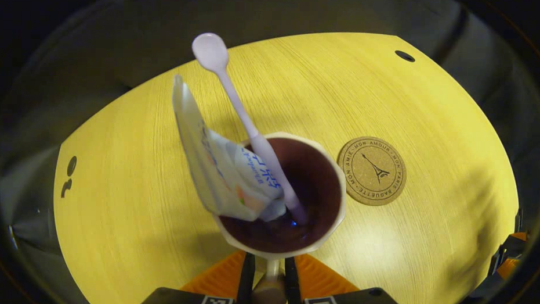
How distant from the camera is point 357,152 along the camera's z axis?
0.21 m

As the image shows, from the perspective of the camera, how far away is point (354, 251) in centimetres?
16.3

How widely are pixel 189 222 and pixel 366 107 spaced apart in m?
0.30

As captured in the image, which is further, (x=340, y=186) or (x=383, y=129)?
(x=383, y=129)

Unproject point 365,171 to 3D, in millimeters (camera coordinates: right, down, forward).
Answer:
(116, 25, 203)

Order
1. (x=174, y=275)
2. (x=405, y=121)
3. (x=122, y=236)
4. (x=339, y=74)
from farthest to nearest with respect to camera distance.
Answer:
1. (x=339, y=74)
2. (x=405, y=121)
3. (x=122, y=236)
4. (x=174, y=275)

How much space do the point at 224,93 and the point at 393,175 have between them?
0.898 ft

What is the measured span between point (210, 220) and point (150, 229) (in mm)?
92

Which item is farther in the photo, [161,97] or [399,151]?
[161,97]

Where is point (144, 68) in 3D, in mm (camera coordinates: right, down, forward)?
(-236, -189, 260)

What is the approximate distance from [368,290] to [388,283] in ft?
0.54

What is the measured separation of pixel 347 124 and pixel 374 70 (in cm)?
17.9

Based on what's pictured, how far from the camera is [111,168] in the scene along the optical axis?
0.23 meters

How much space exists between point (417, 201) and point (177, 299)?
0.890 ft

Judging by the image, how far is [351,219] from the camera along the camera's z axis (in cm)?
18.0

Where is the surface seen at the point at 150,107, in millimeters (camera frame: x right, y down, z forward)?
(-214, -97, 277)

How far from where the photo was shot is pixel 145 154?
0.770 ft

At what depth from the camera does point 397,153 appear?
211 mm

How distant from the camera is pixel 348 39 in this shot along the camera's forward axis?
339 millimetres

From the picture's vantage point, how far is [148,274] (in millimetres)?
155

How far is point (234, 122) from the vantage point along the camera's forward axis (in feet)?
0.80

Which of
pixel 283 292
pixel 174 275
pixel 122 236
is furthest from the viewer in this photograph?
pixel 122 236

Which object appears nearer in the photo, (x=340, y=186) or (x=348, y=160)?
(x=340, y=186)
